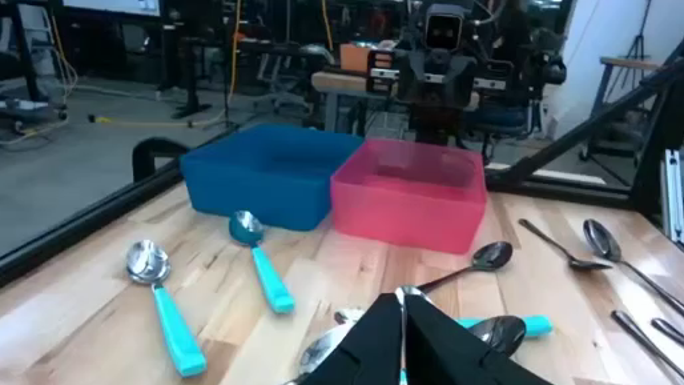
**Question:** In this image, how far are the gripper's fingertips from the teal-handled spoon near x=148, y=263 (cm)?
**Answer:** Something like 36 cm.

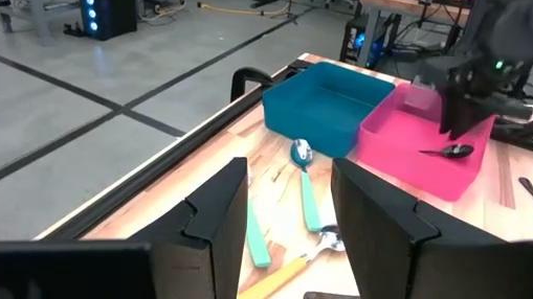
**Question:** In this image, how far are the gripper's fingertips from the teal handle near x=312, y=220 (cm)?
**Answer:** Something like 37 cm.

